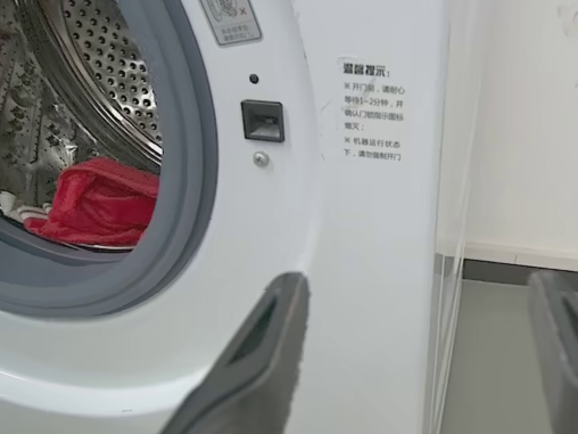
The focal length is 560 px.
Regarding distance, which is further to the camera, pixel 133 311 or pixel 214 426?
pixel 133 311

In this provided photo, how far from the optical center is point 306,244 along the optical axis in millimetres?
327

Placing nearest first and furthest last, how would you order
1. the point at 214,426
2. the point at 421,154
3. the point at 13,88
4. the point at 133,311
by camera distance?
the point at 214,426, the point at 421,154, the point at 133,311, the point at 13,88

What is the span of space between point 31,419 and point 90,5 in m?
0.518

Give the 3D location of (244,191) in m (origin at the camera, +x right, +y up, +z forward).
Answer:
(-0.025, 0.014, 0.347)

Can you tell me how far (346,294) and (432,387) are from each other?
129 millimetres

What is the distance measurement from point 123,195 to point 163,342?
15.6cm

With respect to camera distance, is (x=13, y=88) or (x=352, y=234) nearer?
(x=352, y=234)

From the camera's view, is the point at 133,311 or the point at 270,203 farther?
the point at 133,311

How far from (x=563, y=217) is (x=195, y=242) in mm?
707

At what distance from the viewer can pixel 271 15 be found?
0.289 meters

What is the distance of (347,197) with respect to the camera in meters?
0.299

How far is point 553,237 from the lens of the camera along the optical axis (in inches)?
35.04

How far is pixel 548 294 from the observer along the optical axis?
0.307 ft

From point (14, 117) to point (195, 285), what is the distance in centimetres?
44.6

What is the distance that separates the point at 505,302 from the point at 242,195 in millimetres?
708

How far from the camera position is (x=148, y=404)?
452 mm

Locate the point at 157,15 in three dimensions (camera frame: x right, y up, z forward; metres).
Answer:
(-0.065, 0.102, 0.311)

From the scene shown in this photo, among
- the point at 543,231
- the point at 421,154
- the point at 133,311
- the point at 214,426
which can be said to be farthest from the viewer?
the point at 543,231

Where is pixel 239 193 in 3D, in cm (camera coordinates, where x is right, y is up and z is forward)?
(-2.8, 1.4, 34.9)

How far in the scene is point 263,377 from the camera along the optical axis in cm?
8.6

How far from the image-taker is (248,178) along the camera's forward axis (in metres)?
0.341

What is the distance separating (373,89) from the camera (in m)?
0.267
